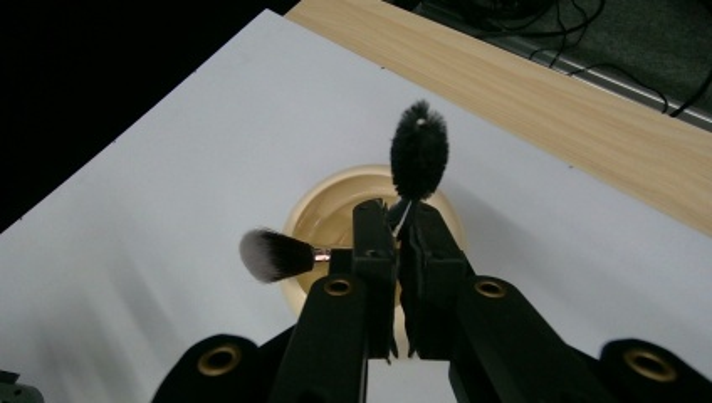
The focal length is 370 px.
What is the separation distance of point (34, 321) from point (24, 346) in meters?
0.02

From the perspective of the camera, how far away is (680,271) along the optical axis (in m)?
0.23

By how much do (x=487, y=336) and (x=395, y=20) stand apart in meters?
0.45

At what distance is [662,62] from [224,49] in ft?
4.07

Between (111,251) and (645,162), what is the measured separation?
19.13 inches

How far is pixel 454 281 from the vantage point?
0.08 meters

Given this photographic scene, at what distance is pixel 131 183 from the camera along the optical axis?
0.39 m

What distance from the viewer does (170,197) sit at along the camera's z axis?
14.49 inches

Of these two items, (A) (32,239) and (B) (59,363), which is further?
(A) (32,239)

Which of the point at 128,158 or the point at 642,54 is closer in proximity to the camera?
the point at 128,158

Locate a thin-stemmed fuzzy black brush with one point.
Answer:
(417, 157)

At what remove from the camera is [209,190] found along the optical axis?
359 millimetres

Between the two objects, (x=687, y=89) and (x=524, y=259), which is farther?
(x=687, y=89)

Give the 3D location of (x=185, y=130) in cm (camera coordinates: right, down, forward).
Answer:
(-19.0, -8.0, 40.8)

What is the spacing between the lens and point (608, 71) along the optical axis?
109.2 centimetres

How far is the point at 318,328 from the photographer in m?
0.06

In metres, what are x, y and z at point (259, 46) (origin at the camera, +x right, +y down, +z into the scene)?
(-0.117, -0.189, 0.443)

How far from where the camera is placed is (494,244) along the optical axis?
26.9 centimetres
